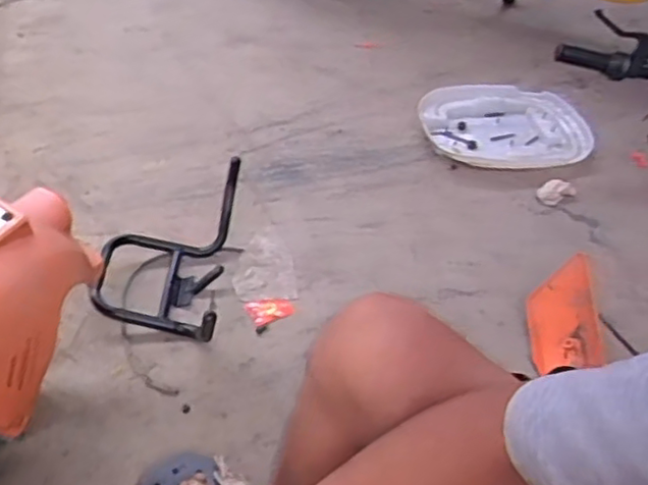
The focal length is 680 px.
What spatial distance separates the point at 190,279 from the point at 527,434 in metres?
0.799

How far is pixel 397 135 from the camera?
1.481 meters

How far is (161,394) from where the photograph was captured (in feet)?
3.169

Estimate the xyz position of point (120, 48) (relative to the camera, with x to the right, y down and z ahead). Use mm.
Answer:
(-497, -475, 1654)

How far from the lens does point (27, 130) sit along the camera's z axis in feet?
4.540

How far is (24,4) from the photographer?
69.62 inches

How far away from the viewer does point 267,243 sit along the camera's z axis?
1196 mm

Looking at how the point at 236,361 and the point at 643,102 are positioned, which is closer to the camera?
the point at 236,361

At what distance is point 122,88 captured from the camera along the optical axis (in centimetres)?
155.4

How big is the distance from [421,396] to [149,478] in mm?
473

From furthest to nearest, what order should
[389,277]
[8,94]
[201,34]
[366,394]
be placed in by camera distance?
[201,34] → [8,94] → [389,277] → [366,394]

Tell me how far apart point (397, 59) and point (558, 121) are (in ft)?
1.538

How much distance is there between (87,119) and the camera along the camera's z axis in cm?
145.3

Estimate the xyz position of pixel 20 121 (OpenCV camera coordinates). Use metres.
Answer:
(-0.630, -0.251, 1.406)

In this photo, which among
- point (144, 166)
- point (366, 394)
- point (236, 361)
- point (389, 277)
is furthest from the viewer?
point (144, 166)

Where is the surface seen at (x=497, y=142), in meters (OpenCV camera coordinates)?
(0.374, -0.216, 1.458)

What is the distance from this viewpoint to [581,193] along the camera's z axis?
1358mm

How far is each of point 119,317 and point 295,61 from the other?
0.914 metres

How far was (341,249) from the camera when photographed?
47.45 inches

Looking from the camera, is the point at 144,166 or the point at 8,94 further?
the point at 8,94

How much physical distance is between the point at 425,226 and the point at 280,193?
28.4 cm

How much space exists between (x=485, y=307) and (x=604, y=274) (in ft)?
0.829

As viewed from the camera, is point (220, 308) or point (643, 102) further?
point (643, 102)
